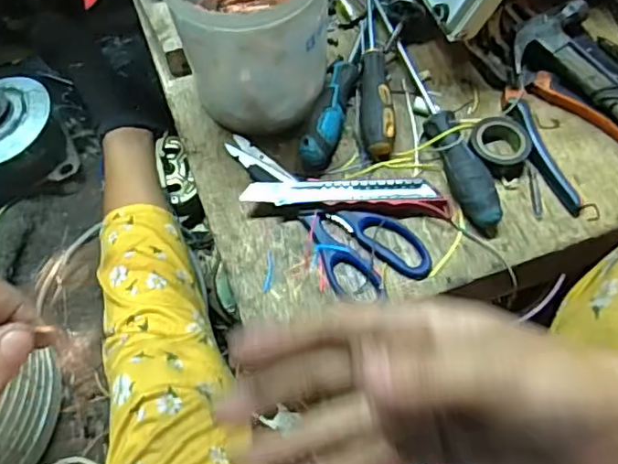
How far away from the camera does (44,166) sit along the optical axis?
89.3cm

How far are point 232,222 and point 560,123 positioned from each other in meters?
0.325

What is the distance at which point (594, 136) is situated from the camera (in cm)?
58.3

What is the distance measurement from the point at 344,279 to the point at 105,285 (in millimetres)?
295

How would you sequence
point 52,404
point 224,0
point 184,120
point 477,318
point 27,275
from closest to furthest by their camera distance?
point 477,318, point 224,0, point 184,120, point 52,404, point 27,275

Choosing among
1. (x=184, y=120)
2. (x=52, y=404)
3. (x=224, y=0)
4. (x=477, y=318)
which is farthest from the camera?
(x=52, y=404)

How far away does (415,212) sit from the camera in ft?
1.785

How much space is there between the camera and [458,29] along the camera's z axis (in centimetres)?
54.1

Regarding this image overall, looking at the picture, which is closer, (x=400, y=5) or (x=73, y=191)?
(x=400, y=5)

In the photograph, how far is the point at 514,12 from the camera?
62.8 cm

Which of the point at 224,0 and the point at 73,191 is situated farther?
the point at 73,191

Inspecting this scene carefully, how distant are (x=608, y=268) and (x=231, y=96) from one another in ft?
1.045

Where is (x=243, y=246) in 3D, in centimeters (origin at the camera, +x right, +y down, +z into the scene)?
(-6.0, 1.0, 53.8)

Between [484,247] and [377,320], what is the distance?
11.85 inches

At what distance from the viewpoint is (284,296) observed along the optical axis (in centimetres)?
51.8

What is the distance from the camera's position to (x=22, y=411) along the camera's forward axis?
2.062 ft

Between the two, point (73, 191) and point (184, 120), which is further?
point (73, 191)

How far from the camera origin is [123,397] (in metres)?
0.556

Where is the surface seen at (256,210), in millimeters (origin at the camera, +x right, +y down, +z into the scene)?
(-50, -22, 550)

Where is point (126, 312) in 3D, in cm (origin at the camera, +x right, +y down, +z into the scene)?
(-19.2, 8.0, 62.9)

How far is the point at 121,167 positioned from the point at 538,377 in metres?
0.650

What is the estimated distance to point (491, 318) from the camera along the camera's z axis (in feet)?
0.849

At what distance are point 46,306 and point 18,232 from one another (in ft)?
0.394
